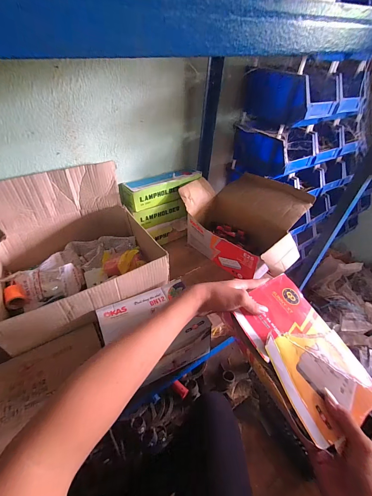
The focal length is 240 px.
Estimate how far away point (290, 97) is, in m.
0.635
